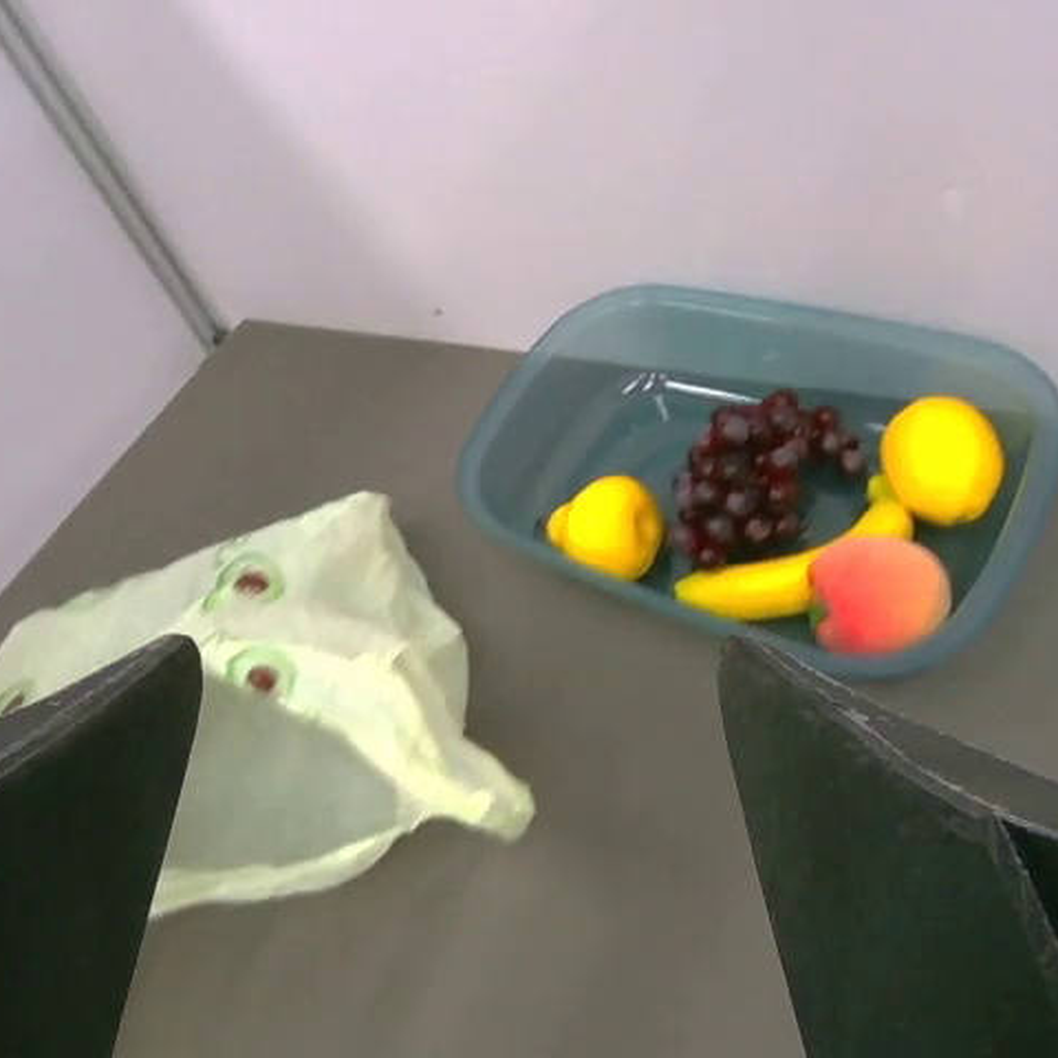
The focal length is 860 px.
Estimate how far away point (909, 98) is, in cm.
48.0
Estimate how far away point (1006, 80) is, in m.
0.45
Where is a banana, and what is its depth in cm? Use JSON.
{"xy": [768, 583], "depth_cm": 54.1}
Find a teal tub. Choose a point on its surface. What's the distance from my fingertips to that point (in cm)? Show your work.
Where the fingertips would meet: at (460, 657), depth ≈ 14.9 cm
Teal tub: at (772, 300), depth ≈ 62.4 cm
Forward = object depth − fingertip depth = 62.4 − 14.9 = 47.5 cm
Right of the fingertips ≈ 21.5 cm
Down from the fingertips ≈ -19.5 cm
Straight-line distance = √(forward² + right² + down²) = √(47.5² + 21.5² + (-19.5)²) = 55.7 cm
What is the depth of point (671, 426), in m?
0.69
